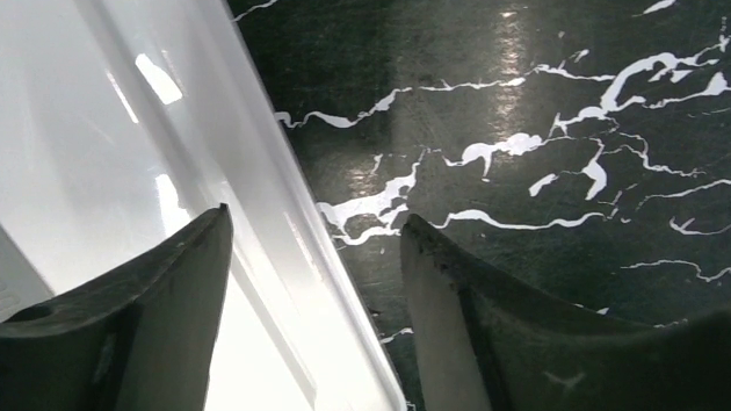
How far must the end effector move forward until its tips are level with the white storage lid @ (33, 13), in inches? About 1.4 inches, forward only.
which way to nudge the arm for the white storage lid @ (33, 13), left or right Pretty sure it's left.
